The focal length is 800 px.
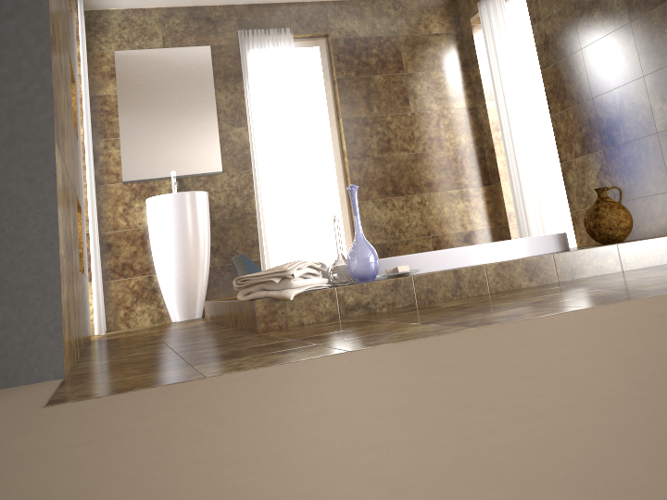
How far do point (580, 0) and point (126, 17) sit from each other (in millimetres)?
3600

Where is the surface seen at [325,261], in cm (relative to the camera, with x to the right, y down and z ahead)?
(-9, 11, 933)

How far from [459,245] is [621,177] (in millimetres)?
1974

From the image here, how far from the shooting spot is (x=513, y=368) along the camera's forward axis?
134cm

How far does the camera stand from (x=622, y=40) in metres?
4.92

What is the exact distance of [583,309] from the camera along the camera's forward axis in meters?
2.16

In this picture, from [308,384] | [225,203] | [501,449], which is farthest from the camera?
[225,203]

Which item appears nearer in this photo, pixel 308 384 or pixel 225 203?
pixel 308 384

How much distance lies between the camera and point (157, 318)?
250 inches

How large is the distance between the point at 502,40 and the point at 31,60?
462 centimetres

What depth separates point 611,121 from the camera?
5.20 meters

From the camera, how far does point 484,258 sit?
369cm

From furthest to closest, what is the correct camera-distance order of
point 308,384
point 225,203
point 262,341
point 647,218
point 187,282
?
point 225,203 > point 187,282 > point 647,218 > point 262,341 > point 308,384

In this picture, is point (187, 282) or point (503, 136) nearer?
point (187, 282)

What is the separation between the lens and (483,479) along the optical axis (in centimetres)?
74

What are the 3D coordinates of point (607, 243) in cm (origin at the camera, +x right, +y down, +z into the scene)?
(132, -3, 393)

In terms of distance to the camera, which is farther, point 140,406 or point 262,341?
point 262,341

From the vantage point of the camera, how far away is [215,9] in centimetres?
656

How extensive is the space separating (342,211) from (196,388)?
5144 millimetres

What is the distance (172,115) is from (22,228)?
4.05 metres

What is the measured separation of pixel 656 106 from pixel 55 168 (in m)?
3.63

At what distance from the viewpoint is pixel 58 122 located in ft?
9.13

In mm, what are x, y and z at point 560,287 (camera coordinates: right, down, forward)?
(886, 142, 3235)
